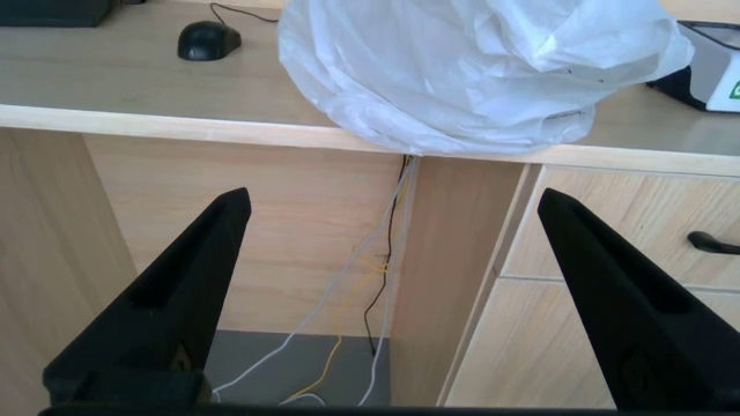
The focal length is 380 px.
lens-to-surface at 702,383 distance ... 0.065 meters
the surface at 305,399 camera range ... 1.044 meters
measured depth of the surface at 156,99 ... 0.289 meters
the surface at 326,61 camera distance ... 0.292 meters
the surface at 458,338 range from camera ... 0.484 meters
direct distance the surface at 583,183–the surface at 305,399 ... 0.997 meters
